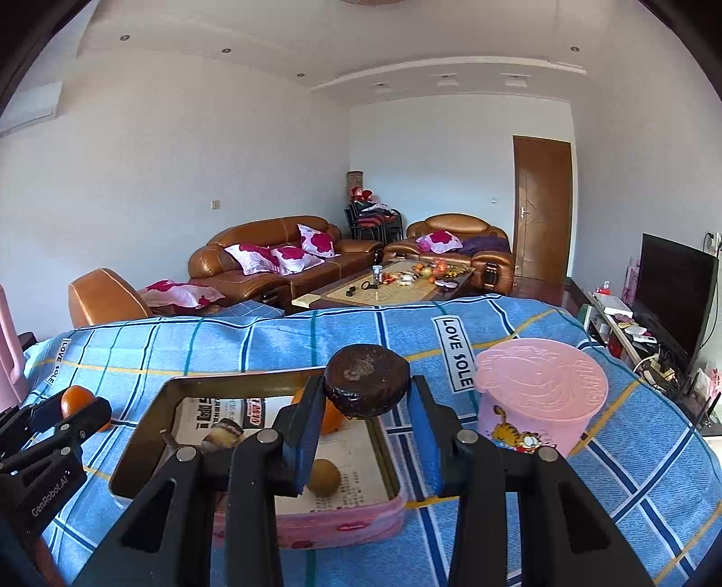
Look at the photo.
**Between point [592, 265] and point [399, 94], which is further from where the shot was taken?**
Point [399, 94].

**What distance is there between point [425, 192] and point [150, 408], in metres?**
4.22 meters.

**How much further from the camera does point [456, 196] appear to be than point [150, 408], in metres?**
3.45 meters.

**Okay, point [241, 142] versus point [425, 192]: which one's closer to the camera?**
Point [241, 142].

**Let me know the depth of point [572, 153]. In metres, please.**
2.62 meters.

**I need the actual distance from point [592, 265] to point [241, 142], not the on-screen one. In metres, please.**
4.25 meters.

